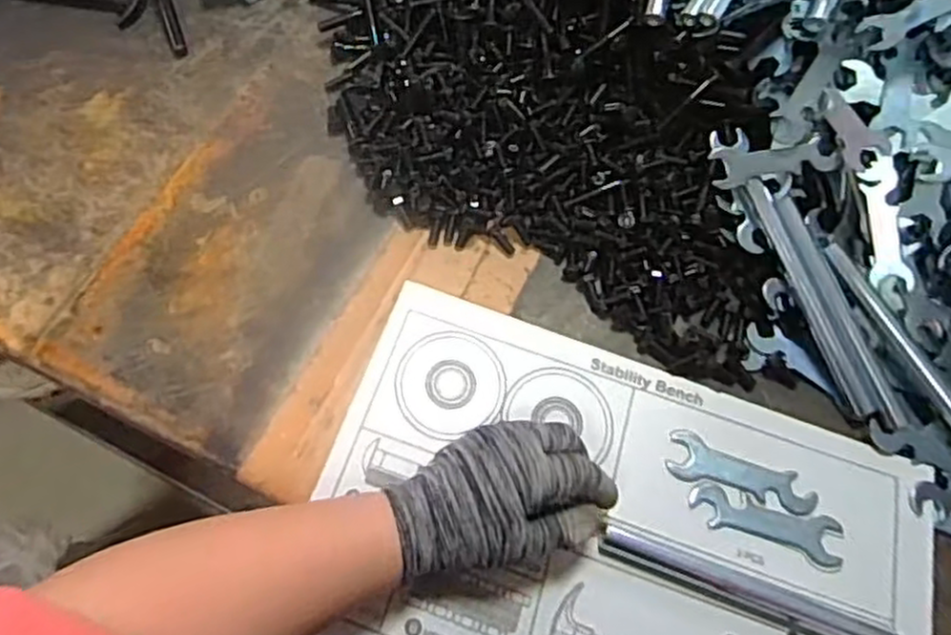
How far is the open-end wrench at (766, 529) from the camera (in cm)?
47.0
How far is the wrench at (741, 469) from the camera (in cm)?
48.3
